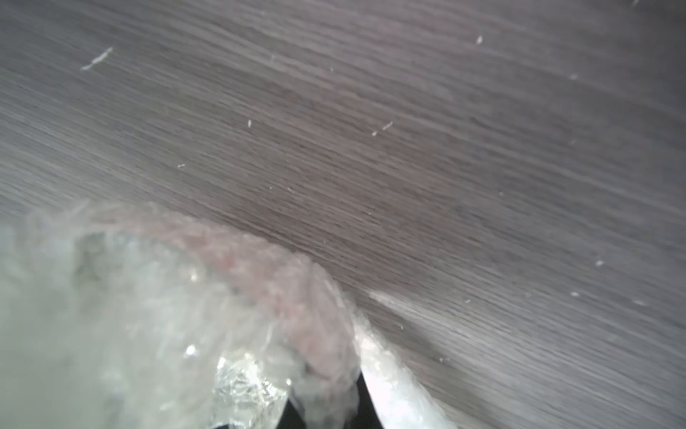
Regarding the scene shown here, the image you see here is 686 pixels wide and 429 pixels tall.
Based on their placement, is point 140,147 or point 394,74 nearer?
point 394,74

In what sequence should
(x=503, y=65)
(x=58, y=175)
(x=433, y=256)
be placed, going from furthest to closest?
(x=58, y=175), (x=433, y=256), (x=503, y=65)

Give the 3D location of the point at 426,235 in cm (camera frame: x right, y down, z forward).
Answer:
(3.8, 0.7, 10.0)

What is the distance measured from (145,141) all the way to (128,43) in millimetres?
40

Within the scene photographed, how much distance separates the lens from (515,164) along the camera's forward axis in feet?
0.286

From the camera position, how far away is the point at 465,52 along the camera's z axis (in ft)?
0.270

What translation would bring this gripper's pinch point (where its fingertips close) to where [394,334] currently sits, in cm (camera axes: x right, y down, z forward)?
(2.8, 0.2, 1.9)

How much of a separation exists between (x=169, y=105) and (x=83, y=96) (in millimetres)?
51

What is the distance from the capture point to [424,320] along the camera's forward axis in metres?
0.110

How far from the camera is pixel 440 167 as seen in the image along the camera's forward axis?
0.303 feet

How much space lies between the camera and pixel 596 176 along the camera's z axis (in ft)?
0.272

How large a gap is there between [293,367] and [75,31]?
0.560 feet

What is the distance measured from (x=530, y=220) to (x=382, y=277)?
60 millimetres

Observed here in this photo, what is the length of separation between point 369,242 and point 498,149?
0.058 meters

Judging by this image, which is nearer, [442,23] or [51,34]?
[442,23]

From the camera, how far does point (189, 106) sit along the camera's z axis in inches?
4.27

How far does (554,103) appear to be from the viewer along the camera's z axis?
8.1cm

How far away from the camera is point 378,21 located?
85 millimetres

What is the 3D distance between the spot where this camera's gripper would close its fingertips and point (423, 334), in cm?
4.4

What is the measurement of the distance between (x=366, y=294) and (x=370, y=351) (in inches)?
1.06

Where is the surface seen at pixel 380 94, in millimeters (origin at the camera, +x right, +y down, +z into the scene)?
(18, -43, 91)

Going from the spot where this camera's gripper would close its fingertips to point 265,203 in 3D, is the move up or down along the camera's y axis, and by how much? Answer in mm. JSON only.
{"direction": "up", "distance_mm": 56}

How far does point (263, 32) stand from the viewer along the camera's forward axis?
9.4cm

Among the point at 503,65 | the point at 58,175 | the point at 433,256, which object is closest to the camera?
the point at 503,65

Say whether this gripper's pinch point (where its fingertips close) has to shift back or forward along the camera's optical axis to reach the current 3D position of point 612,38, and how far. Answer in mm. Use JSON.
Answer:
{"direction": "back", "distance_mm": 21}

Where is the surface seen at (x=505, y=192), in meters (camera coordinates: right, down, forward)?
(0.064, -0.008, 0.090)

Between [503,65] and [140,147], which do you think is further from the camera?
[140,147]
